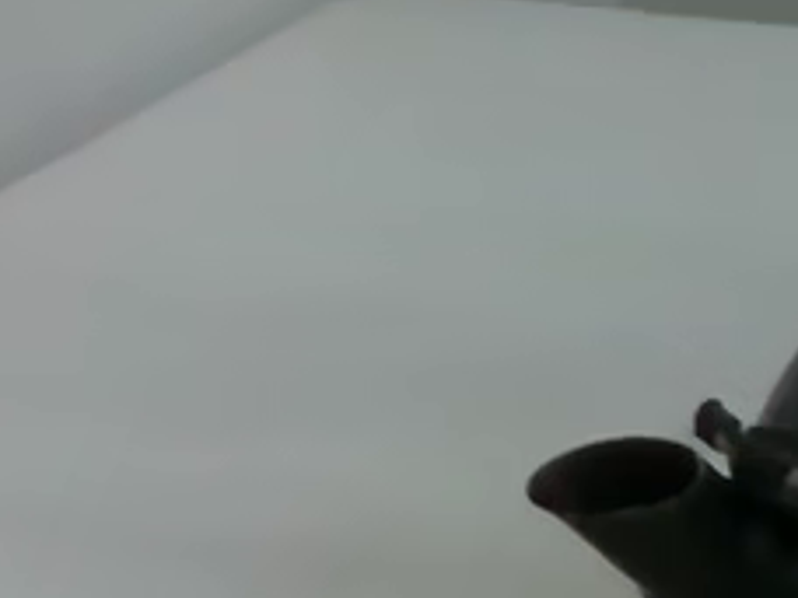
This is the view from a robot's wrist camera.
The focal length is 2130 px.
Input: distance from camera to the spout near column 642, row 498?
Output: 24.2 cm
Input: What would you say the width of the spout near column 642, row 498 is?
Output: 2.0 cm
